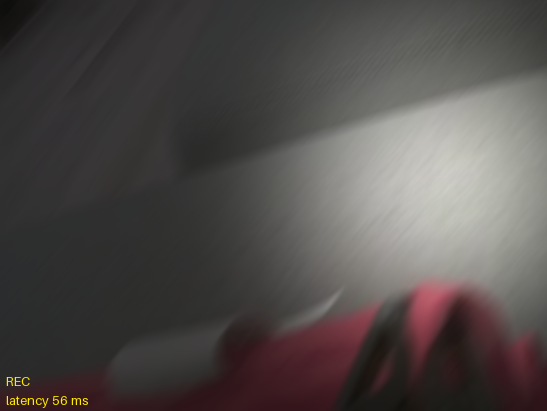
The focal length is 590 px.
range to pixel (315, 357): 117 mm.
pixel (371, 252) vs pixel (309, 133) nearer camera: Pixel (371, 252).
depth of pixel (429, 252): 210 mm.
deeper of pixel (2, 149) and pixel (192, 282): Pixel (2, 149).
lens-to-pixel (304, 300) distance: 224 mm.
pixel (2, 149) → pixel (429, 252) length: 1797 mm.
